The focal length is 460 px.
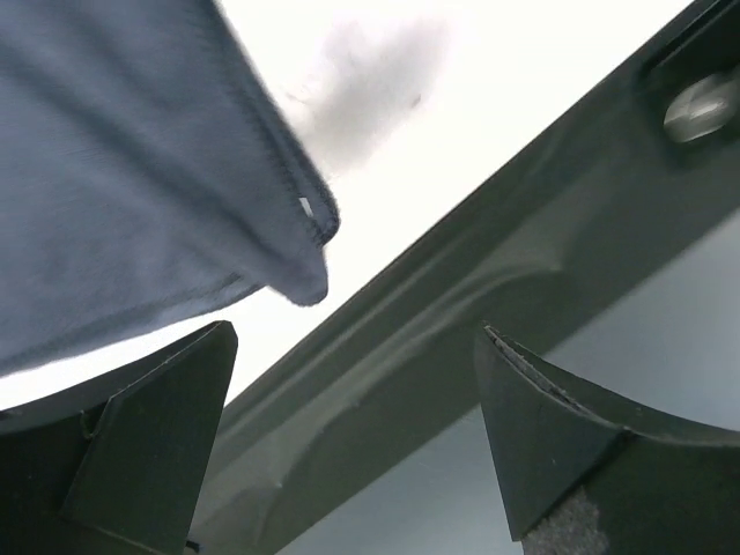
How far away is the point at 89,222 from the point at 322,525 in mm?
285

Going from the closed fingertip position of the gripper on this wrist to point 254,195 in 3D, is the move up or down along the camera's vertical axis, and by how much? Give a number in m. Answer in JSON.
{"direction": "up", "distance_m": 0.059}

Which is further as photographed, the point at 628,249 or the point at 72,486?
the point at 628,249

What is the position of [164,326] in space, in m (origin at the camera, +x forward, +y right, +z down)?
(0.250, -0.112, 0.024)

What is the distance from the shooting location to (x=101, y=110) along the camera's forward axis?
0.189 metres

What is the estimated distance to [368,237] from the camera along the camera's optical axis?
0.246 meters

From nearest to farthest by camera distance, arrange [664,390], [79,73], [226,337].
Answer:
1. [226,337]
2. [79,73]
3. [664,390]

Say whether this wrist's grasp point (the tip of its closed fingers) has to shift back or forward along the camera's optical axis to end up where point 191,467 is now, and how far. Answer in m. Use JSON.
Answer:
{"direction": "back", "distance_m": 0.034}

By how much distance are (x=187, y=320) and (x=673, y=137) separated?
285 mm

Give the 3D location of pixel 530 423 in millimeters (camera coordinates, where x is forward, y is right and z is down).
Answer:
(97, 35, 30)

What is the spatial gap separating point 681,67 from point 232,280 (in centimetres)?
25.1

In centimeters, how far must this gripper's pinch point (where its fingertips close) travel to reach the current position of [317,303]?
11.4

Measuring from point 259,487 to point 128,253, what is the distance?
0.645 ft

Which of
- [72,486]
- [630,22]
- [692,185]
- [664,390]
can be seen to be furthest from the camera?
[664,390]

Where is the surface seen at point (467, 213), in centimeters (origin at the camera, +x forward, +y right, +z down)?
(24.9, 5.5, -3.8)

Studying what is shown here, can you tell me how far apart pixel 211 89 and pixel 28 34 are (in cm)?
6.7

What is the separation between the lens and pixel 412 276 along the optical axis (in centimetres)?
26.3

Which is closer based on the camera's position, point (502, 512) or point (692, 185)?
point (692, 185)

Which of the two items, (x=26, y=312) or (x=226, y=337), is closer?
(x=226, y=337)

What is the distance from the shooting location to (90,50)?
177 mm

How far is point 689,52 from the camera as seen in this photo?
21.9 cm

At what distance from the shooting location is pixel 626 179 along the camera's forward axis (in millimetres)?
256

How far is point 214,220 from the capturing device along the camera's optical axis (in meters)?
0.224

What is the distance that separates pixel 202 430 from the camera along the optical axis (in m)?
0.123

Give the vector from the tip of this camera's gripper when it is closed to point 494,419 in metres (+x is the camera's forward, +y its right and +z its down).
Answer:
(-0.025, 0.040, 0.020)

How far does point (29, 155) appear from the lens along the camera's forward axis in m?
0.194

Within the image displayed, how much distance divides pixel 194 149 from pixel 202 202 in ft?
0.082
